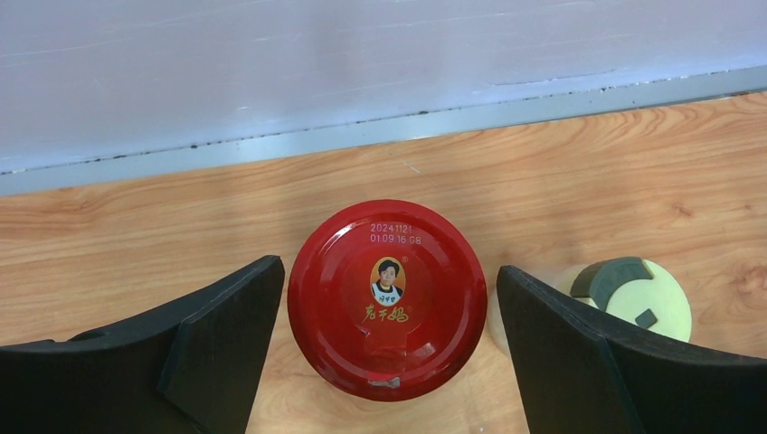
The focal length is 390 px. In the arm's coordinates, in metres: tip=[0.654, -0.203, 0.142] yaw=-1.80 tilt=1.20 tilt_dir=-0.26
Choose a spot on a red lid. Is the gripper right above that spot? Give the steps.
Red lid: pixel (387, 299)
Going straight down, the gripper lands at: (388, 269)
Error right in the picture ≈ -0.001 m
Error up in the picture ≈ -0.014 m
Picture right, in the arm's axes = (cos(yaw), sin(yaw)) = (cos(-1.80), sin(-1.80)) = (-0.227, -0.974)
Picture up, in the arm's axes = (-sin(yaw), cos(yaw)) = (0.974, -0.227)
Move = error right × picture right + error up × picture up = -0.001 × (-0.227, -0.974) + (-0.014) × (0.974, -0.227) = (-0.013, 0.004) m
Target = tip + move = (0.654, -0.203) + (-0.013, 0.004) = (0.641, -0.199) m
Length of the move = √((-0.013)² + 0.004²) = 0.014 m
Lined up (within 0.02 m)? 0.014 < 0.02, so yes
